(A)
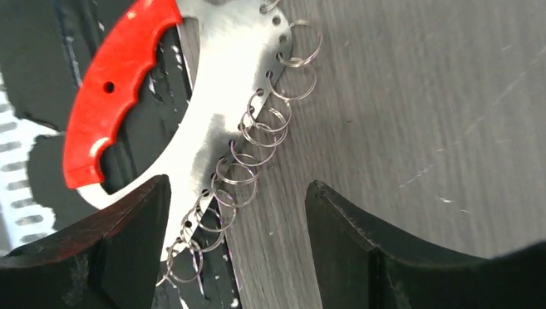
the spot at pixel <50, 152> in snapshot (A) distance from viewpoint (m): 0.191
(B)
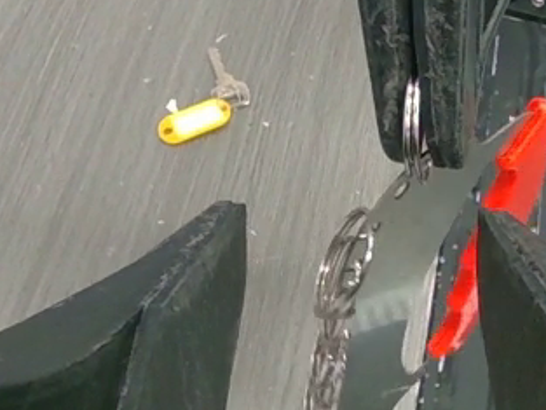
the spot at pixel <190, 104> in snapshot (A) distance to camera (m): 0.187
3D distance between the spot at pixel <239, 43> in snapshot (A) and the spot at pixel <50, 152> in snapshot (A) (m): 0.122
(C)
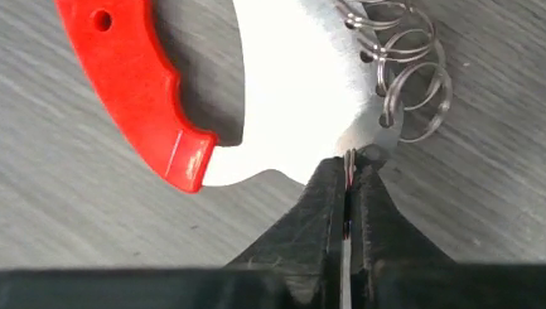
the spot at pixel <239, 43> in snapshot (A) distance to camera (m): 0.182
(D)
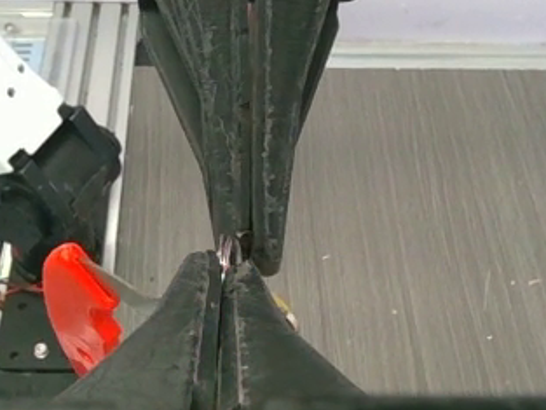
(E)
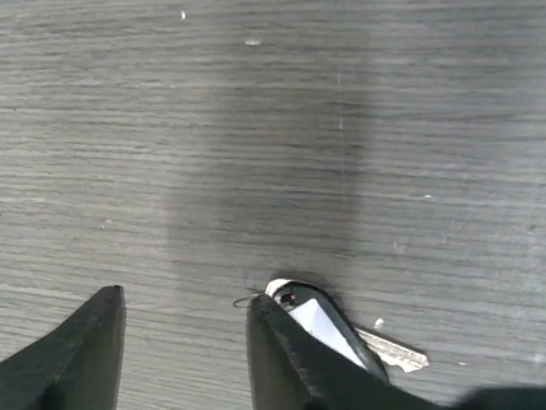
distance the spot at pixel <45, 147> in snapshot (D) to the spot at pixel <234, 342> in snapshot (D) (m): 0.403
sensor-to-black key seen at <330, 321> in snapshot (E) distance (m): 0.171
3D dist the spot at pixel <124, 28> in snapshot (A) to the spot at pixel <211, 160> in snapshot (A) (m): 0.082
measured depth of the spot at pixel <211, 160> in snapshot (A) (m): 0.191
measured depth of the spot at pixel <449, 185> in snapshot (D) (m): 0.665
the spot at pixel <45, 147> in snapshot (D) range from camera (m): 0.474
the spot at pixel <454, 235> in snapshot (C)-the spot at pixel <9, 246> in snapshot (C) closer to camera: spot at pixel <454, 235> in snapshot (C)
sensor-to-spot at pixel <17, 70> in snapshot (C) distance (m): 0.201
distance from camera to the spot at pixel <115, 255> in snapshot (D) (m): 0.602
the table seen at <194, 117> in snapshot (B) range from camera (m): 0.501
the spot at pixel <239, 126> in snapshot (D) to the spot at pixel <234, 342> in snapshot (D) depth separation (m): 0.053
